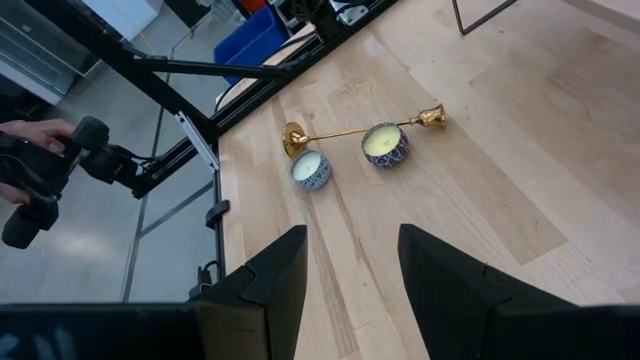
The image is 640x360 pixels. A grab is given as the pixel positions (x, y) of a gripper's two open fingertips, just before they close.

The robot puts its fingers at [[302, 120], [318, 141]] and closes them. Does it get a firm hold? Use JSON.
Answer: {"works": false, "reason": "slips"}

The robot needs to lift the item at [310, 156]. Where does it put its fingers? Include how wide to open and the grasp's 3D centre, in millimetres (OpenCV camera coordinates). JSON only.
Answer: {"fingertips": [[297, 189], [332, 155]], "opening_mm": 79, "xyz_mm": [-11, -16, 520]}

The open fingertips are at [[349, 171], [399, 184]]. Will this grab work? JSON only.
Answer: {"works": false, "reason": "misses"}

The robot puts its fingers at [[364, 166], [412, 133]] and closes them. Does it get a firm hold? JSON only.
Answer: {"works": true}

